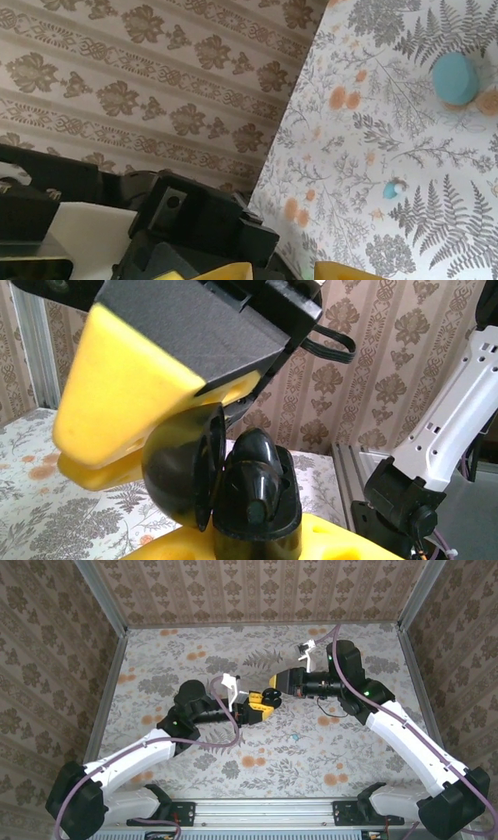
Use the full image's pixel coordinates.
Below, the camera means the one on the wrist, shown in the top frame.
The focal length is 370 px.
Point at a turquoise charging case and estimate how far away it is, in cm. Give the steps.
Position in the image: (456, 78)
Edge pixels: (448, 53), (462, 105)
Span in pixels = √((462 − 448)² + (105 − 53)²) = 54 px
Real span ≈ 6.1 cm
Depth = focal length × real span ÷ span in pixels = 370 × 6.1 ÷ 54 = 41.8 cm
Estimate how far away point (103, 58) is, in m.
0.639
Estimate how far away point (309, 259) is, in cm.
55.5
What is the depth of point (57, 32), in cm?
59.9
